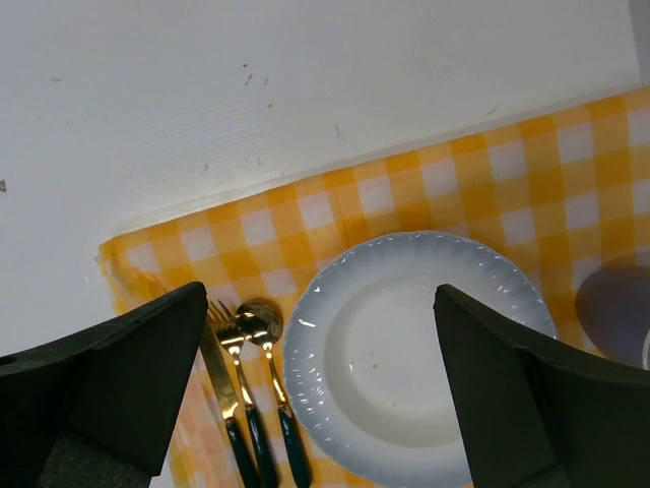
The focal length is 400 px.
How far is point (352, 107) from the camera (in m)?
0.318
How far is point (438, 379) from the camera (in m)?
0.332
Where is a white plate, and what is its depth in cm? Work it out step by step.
Position in the image: (367, 378)
Opposite edges: (342, 465), (471, 240)
Span in the image = sqrt((471 - 342)**2 + (465 - 240)**2) = 259 px
Real span ~ 20.4 cm
Depth = focal length * real span / span in the image = 400 * 20.4 / 259 = 31.5 cm
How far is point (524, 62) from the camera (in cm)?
30.2
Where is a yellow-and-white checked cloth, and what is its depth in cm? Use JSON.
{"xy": [551, 188], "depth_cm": 29.9}
